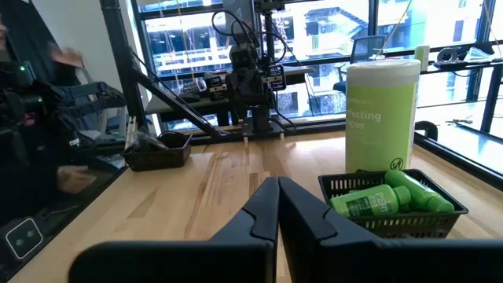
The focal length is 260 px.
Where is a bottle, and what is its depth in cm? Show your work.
Position in the image: (378, 200)
Opposite edges: (331, 202), (410, 197)
Size in pixels = sqrt((410 - 331)^2 + (202 - 197)^2) = 79 px
Physical size: about 9.7 cm
Depth = focal length * physical size / size in pixels = 260 * 9.7 / 79 = 31.9 cm
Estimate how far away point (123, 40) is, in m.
0.67
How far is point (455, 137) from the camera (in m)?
2.71
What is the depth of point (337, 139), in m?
0.70
